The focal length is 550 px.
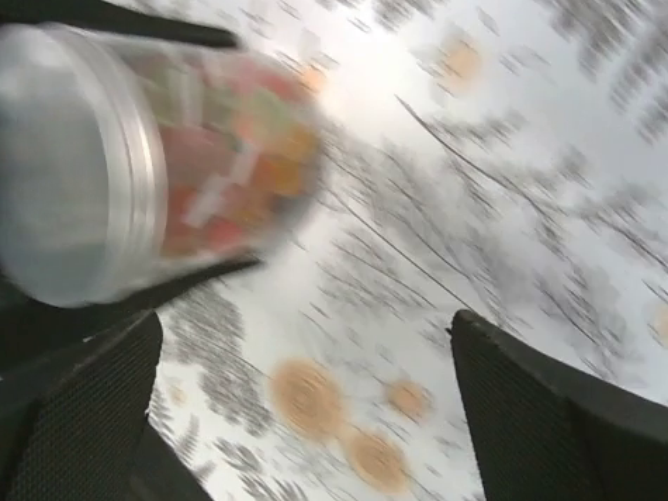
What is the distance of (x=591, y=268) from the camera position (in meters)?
0.18

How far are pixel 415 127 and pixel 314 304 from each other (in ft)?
0.29

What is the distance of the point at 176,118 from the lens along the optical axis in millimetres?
155

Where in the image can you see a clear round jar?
[211,166]

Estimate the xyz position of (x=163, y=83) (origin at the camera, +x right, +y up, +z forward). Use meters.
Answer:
(-0.049, 0.048, 0.158)

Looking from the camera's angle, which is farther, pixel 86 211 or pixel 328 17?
pixel 328 17

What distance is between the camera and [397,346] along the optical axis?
0.23 m

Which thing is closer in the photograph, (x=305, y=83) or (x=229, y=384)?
(x=305, y=83)

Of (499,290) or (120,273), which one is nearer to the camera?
(120,273)

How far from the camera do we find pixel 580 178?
0.581 feet

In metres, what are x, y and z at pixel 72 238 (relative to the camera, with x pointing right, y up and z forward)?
(-0.076, 0.003, 0.158)

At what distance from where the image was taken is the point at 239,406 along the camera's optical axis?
0.29 metres

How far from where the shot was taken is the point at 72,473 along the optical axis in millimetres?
94

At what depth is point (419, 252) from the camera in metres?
0.21

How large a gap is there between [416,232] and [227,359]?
129mm

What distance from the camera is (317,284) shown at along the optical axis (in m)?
0.24

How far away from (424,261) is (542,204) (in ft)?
0.16

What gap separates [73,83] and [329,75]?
101 millimetres
